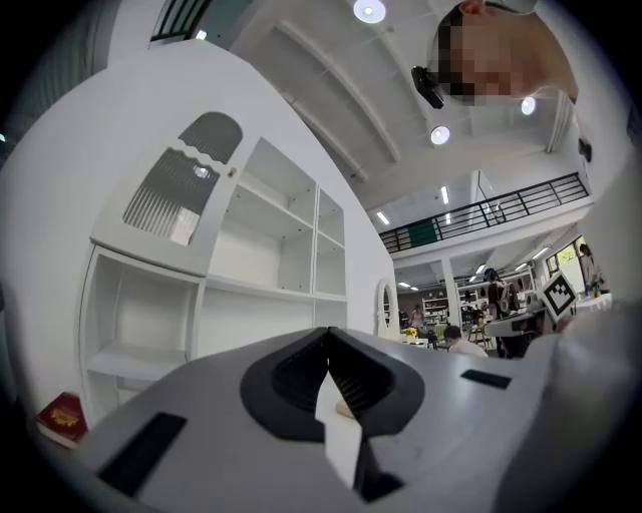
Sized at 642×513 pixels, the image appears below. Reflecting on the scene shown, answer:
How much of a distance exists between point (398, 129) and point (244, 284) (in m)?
5.99

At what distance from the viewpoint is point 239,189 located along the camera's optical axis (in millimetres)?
471

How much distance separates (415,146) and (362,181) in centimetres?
237.0

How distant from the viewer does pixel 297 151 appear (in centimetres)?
120.4

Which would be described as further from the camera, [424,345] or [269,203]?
[424,345]

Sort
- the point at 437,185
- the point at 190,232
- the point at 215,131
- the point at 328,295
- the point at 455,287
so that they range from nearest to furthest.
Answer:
the point at 190,232, the point at 215,131, the point at 328,295, the point at 455,287, the point at 437,185

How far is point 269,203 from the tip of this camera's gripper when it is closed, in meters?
0.56

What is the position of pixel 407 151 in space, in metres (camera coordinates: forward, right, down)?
(4.374, 3.017, -3.708)

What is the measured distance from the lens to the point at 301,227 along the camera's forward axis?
0.72 meters

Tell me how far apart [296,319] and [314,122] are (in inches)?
209.62

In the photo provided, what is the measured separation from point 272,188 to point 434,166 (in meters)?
5.60

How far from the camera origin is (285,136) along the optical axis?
111.5 cm

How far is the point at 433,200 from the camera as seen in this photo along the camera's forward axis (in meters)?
4.72

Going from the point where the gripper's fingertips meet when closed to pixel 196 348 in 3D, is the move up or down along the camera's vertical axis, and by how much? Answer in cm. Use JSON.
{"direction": "down", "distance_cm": 17.2}

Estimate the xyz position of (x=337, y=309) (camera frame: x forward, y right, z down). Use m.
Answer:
(0.852, 0.083, 0.316)

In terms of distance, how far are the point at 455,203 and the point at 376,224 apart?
323.0 cm

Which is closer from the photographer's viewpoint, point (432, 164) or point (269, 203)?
point (269, 203)

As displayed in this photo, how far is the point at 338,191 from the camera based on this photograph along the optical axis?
5.342ft

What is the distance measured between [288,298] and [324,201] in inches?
25.69

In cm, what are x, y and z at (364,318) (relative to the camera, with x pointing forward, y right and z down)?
(140.5, 40.8, 62.4)

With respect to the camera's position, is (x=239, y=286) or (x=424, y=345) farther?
(x=424, y=345)

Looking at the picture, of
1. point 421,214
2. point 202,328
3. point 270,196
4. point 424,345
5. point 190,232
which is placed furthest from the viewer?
point 421,214

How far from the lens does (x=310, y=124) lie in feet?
12.41

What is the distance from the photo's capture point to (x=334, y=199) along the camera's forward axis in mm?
976

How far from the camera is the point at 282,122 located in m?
1.13

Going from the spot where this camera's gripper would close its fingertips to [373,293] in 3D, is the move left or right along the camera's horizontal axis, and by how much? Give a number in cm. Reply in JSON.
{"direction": "right", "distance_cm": 58.0}

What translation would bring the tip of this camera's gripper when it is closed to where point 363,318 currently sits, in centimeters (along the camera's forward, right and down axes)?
(127.6, 38.5, 56.2)
